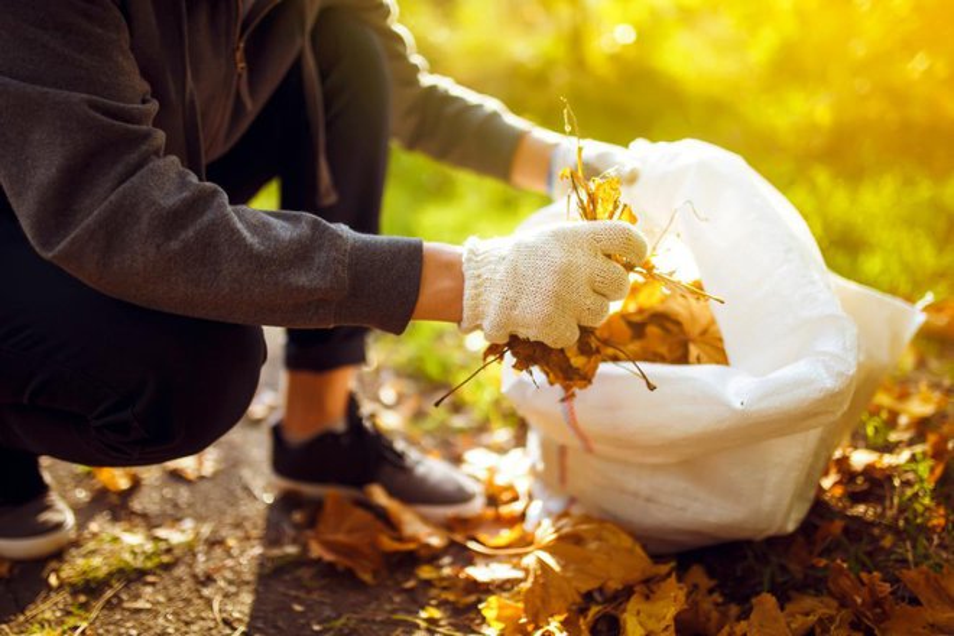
**How far is the black sneaker near 373,467 from me, looking through this camera?
A) 1.7 m
B) 0.4 m
C) 0.8 m**
A

**What distance separates the white knitted glove near 547,281 from the camera?
A) 3.0 m
B) 1.9 m
C) 4.5 m
D) 1.3 m**
D

**depth of the shoe sole near 359,495 relative to the white fabric bag near 735,406, how much more
A) 0.4 m
B) 0.2 m**
A

